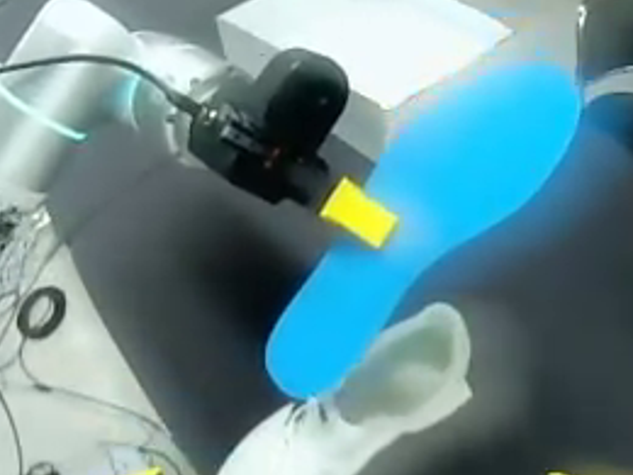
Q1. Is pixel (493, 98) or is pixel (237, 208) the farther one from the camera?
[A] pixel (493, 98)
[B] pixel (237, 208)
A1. [B]

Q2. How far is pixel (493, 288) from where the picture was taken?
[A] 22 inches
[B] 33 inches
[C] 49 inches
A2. [A]

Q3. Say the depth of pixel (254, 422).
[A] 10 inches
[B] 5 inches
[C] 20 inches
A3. [C]

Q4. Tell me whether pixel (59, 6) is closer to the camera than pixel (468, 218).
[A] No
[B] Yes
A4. [A]

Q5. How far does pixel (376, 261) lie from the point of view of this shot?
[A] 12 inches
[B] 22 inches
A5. [A]

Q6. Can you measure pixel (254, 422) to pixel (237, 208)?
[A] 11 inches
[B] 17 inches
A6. [A]

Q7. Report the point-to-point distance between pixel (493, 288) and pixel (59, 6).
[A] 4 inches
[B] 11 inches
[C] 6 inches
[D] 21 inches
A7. [D]

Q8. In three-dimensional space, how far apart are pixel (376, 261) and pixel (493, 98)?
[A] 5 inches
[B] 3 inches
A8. [A]

